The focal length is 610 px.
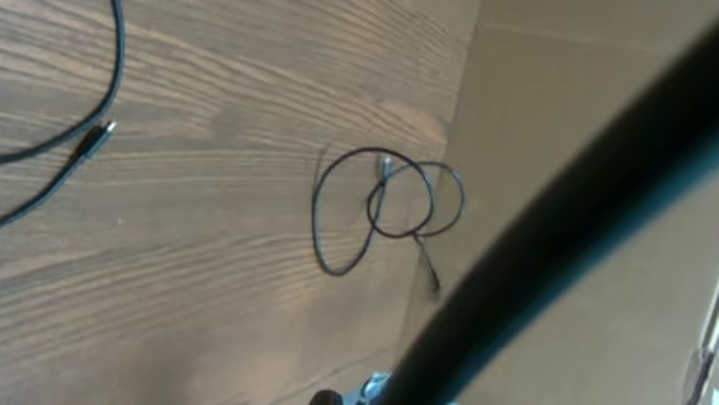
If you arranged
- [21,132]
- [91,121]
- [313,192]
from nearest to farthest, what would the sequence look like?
[21,132], [91,121], [313,192]

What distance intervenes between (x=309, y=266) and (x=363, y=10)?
0.294 meters

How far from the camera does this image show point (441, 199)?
0.985m

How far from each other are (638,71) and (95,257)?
2.453ft

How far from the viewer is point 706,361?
0.817 meters

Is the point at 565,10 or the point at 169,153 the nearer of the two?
the point at 169,153

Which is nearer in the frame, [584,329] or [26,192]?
[26,192]

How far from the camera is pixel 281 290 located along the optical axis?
0.666 metres

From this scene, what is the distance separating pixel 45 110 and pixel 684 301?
811mm

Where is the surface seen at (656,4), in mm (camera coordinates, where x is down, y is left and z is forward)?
(-275, -413, 835)

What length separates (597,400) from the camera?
2.901ft

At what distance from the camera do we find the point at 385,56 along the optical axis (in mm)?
728

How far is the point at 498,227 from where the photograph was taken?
3.100 ft

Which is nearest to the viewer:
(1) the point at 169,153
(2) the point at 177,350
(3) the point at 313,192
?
(1) the point at 169,153

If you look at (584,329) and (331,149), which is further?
(584,329)

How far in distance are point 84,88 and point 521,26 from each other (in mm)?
704

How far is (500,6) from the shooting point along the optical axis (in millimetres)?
934

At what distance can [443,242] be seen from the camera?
98.5cm

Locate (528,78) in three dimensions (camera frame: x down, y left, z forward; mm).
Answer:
(-188, -257, 918)

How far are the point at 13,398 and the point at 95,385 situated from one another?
0.224 ft

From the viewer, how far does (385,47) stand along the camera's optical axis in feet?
2.367

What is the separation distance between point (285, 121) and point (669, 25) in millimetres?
577

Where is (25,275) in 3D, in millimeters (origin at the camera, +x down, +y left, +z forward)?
(48, 220, 394)
